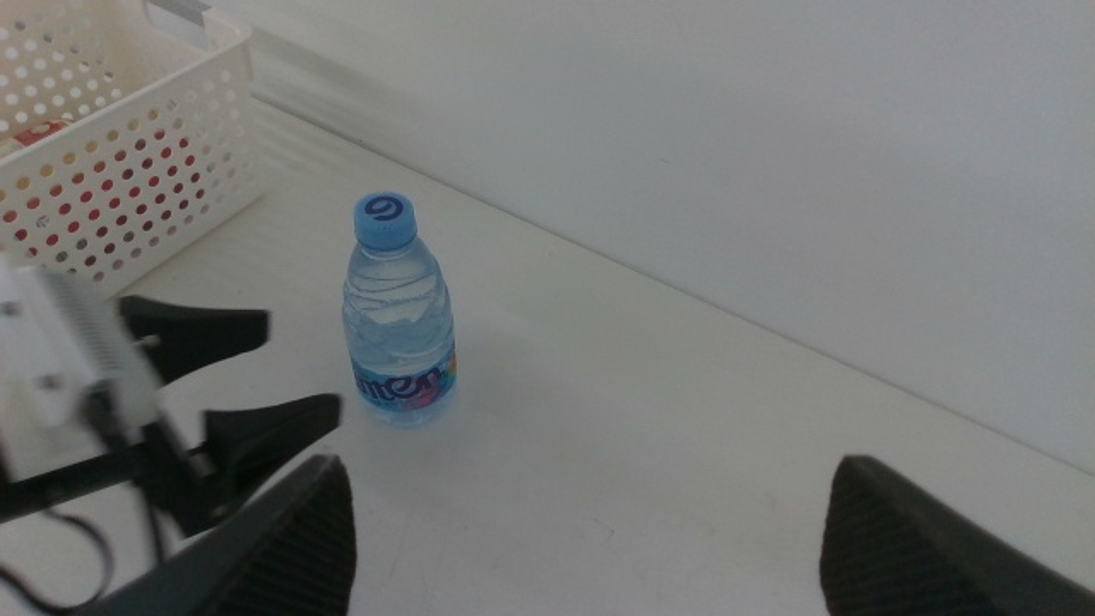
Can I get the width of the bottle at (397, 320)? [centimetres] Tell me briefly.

Around 6.1 cm across.

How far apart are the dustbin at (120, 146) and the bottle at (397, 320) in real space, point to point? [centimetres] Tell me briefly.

24.1 cm

